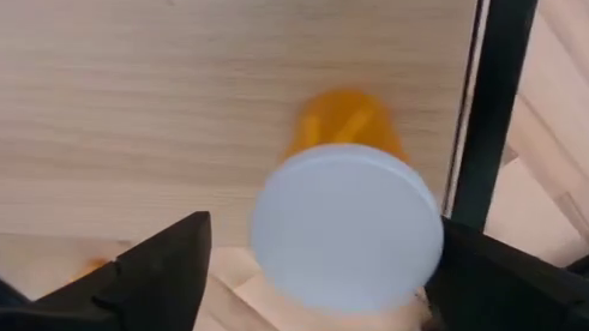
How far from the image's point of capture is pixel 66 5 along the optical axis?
139 millimetres

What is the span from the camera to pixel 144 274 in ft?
0.22

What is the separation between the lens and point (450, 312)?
3.61 inches

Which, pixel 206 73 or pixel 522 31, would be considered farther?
pixel 206 73

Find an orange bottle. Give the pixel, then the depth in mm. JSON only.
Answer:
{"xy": [347, 223], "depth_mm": 86}

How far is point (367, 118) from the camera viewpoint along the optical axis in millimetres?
142

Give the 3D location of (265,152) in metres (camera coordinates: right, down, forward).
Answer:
(-0.012, -0.005, 0.158)

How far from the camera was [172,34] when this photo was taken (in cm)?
14.0

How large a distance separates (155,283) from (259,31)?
9.8 centimetres

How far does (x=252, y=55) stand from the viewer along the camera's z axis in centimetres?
14.1

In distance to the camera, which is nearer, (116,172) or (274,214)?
(274,214)

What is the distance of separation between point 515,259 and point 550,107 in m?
0.26

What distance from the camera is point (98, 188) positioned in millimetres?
173

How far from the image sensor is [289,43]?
138mm

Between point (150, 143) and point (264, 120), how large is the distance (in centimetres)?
5.0

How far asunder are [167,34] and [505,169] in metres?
0.27

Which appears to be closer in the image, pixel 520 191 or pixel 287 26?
pixel 287 26

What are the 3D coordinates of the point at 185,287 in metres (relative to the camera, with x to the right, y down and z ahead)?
(-0.024, 0.027, 0.085)
